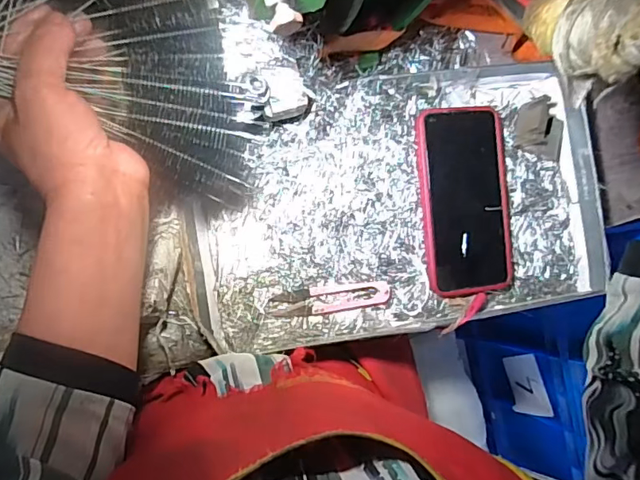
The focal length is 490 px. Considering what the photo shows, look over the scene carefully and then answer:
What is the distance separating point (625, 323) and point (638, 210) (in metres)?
0.227

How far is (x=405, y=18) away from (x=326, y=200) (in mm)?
155

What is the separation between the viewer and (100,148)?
0.270 metres

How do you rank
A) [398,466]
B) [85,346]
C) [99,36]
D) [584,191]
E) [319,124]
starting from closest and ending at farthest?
1. [398,466]
2. [85,346]
3. [99,36]
4. [319,124]
5. [584,191]

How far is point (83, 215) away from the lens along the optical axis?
0.263 metres

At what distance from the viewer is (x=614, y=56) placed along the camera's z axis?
0.899ft

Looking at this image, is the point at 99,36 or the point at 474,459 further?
the point at 99,36

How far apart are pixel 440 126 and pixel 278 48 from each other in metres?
0.156

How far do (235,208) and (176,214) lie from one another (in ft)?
0.164

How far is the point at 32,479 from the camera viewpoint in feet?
0.781

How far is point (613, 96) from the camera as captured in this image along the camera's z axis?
0.507 m

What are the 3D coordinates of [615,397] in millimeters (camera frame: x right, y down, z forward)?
(194, 104, 328)

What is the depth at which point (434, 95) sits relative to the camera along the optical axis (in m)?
0.450

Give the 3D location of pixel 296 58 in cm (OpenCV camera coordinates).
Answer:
(-1.8, -13.0, 36.4)

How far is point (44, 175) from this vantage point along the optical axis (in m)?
0.262

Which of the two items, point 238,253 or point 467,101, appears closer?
point 238,253

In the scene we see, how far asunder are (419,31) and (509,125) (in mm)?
120

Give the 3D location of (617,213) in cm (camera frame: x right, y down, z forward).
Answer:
(28.6, -2.4, 49.5)

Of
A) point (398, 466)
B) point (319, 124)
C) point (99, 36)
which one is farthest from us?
point (319, 124)

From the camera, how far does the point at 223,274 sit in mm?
405

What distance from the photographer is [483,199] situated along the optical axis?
0.447m

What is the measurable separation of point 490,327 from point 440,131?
0.580 metres
